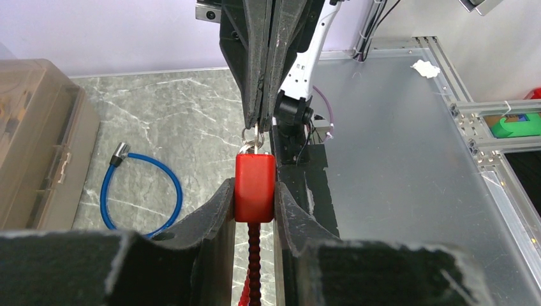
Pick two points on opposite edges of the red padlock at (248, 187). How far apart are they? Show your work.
True size ~ 1.8 cm
Endpoints: (234, 187), (273, 189)
Size in pixels = sqrt((273 - 234)**2 + (189 - 187)**2) = 39 px
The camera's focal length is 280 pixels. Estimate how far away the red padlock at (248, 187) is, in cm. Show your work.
Distance = focal length * true size / size in pixels = 280 * 1.8 / 39 = 12.9 cm
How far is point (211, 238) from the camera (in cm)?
7.3
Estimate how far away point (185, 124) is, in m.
0.733
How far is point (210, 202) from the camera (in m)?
0.106
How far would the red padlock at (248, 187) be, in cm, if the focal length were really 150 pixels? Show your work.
Distance = focal length * true size / size in pixels = 150 * 1.8 / 39 = 6.9 cm
